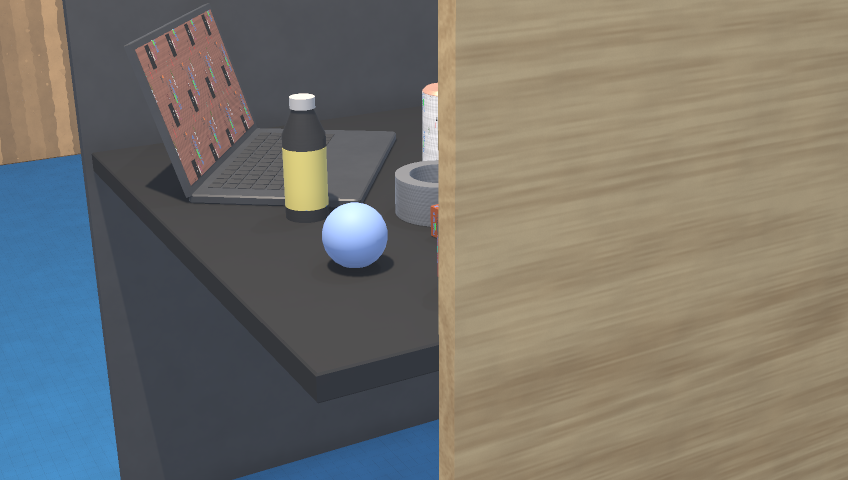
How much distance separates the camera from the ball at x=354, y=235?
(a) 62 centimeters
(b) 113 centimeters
(b) 113 centimeters
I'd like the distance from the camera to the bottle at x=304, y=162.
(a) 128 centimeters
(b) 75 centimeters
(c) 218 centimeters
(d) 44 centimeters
(a) 128 centimeters
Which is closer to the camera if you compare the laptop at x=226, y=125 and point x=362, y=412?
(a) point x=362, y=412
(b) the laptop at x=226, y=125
(b) the laptop at x=226, y=125
